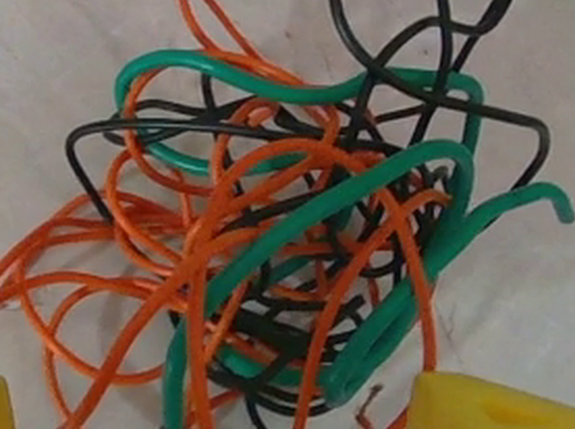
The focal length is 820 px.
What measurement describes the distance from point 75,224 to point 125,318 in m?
0.020

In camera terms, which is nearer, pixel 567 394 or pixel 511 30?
pixel 567 394

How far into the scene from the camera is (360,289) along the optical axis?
0.167 meters

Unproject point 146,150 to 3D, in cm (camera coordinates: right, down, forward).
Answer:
(-2.7, -1.2, 15.6)

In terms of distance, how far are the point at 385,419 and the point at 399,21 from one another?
0.096 meters

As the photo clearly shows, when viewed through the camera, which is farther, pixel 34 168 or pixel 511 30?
pixel 511 30

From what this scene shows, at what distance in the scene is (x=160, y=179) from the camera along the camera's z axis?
0.159m

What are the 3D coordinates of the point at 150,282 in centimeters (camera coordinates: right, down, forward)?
(-2.6, 1.3, 15.6)

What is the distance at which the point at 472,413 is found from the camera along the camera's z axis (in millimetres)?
84

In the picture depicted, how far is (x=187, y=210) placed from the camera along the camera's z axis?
0.531 feet

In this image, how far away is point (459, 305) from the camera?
18.4cm

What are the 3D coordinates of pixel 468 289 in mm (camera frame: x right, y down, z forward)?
(39, 16, 187)

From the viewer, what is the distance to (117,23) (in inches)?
6.97

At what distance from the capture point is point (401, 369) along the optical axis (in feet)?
0.573

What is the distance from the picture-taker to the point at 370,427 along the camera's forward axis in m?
0.166

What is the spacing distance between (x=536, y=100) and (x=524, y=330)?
6.0 centimetres

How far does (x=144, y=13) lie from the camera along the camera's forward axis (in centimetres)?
18.0

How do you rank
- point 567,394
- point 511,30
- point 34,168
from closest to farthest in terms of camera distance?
point 34,168 → point 567,394 → point 511,30

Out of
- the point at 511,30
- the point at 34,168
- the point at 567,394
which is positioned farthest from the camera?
the point at 511,30

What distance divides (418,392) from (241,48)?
0.365 feet

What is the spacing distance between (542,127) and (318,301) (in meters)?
0.081
